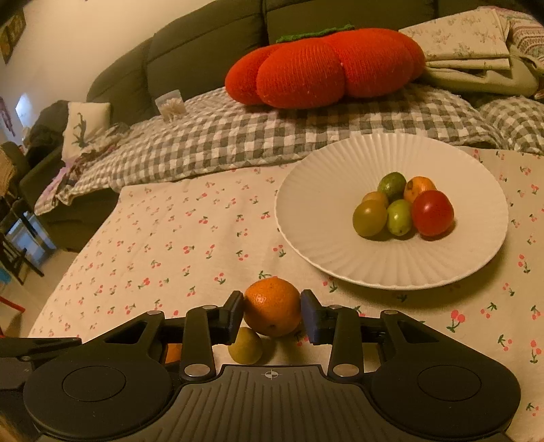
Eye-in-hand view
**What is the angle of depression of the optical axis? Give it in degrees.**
39°

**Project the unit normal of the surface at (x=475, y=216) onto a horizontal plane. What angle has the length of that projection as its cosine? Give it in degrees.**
61°

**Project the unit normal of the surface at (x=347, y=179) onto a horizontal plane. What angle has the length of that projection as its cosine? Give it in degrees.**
64°

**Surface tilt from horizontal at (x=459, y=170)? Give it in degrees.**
29°

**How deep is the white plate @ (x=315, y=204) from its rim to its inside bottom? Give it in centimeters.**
3.1 centimetres

